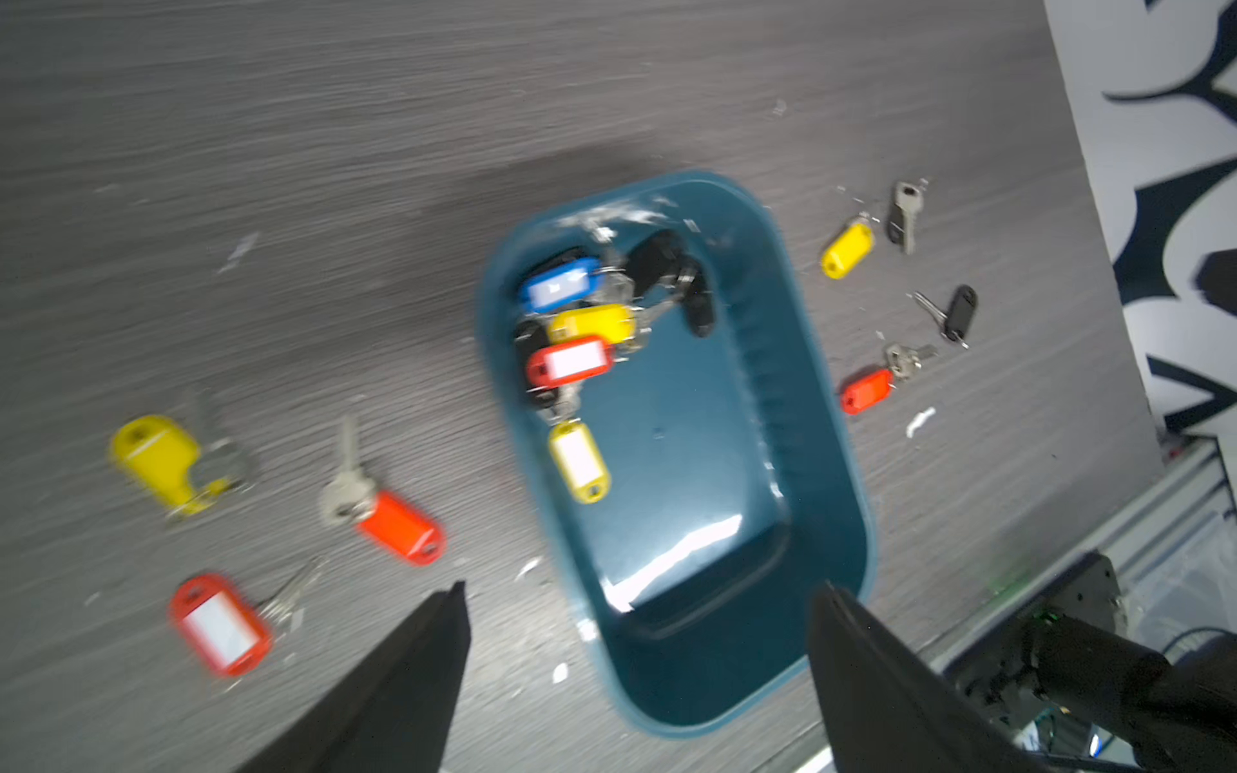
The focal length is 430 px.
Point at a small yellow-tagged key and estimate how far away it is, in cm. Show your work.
Pixel: (607, 320)
Opposite edges: (549, 324), (636, 324)
Size in pixels = 636 − 549 = 87 px
True size ≈ 5.1 cm
Distance = focal length × true size ÷ size in pixels = 430 × 5.1 ÷ 87 = 25.2 cm
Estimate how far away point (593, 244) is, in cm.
24.9
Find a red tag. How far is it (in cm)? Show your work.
Pixel: (221, 626)
Opposite edges: (184, 583), (255, 666)
Size in pixels = √((255 − 184)² + (666 − 583)²) = 109 px
True size ≈ 4.9 cm
Distance = focal length × true size ÷ size in pixels = 430 × 4.9 ÷ 109 = 19.3 cm
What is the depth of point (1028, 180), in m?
0.394
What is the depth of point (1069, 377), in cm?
39.5
